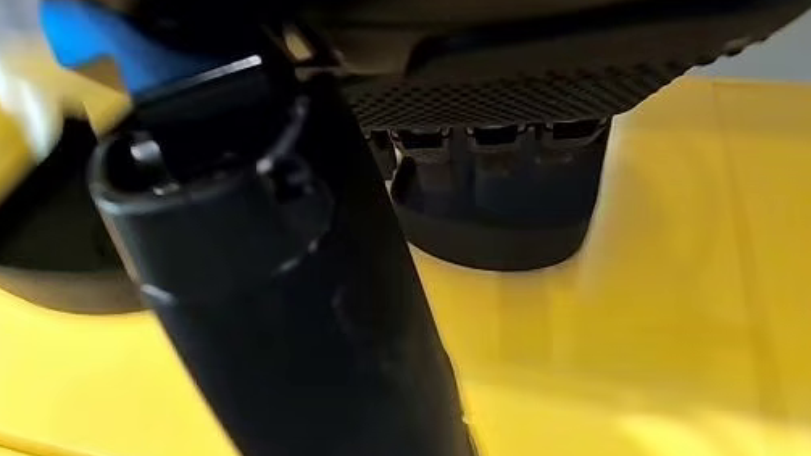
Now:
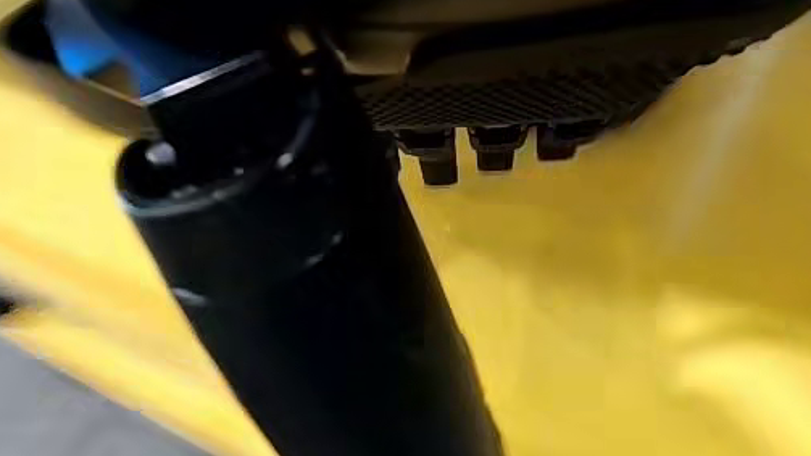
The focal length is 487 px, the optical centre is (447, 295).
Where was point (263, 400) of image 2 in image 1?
on the gripper
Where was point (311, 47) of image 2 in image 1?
on the gripper
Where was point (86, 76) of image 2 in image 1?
on the gripper
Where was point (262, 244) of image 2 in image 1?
on the gripper
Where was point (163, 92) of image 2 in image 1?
on the gripper
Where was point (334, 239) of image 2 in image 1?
on the gripper
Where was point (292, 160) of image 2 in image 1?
on the gripper
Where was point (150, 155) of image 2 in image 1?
on the gripper
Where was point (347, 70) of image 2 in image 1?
on the gripper
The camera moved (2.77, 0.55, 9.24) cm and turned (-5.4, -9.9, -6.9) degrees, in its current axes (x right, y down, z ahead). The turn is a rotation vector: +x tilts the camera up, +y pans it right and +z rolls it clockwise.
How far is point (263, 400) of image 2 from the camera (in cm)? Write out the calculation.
In image 1: it moves with the camera, so can't triangulate
Depth by eye ≈ 6.9 cm
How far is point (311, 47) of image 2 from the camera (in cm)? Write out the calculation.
In image 1: it moves with the camera, so can't triangulate
Depth by eye ≈ 5.4 cm
